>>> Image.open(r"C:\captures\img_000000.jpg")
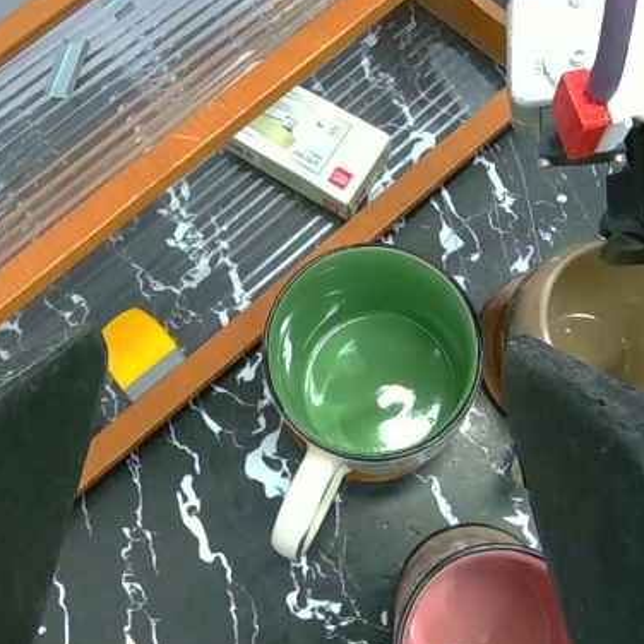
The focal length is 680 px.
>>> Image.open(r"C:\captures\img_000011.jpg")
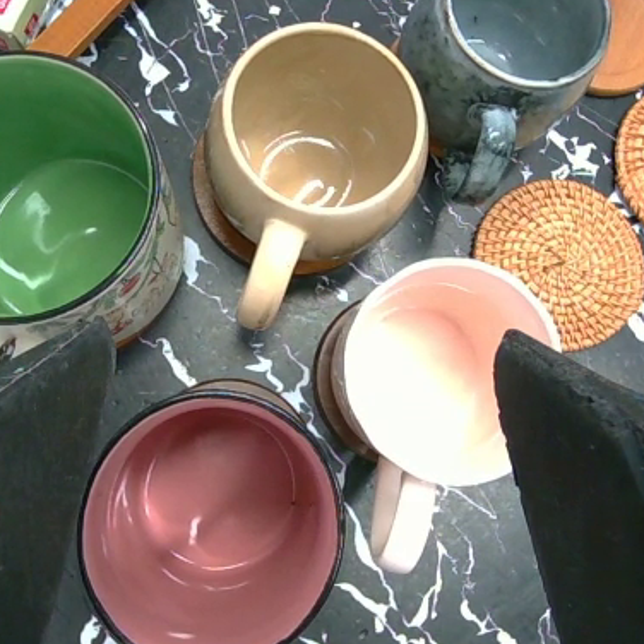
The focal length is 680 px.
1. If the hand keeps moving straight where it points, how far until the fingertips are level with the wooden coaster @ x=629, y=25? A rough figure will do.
Approximately 292 millimeters
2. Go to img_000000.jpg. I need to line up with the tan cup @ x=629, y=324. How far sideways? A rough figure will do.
Right by 176 millimeters
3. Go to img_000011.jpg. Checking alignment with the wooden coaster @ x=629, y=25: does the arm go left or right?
Right
